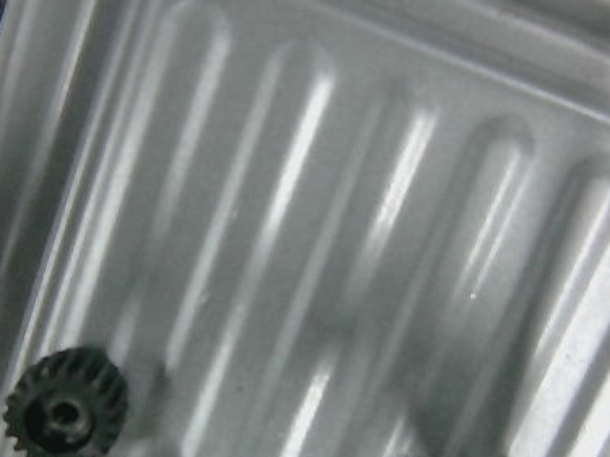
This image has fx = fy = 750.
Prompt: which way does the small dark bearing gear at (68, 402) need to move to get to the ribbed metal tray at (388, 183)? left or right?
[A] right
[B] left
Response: [A] right

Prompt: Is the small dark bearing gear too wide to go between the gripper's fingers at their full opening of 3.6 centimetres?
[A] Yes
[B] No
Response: [B] No

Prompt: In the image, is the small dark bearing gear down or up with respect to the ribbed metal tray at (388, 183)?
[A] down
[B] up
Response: [A] down

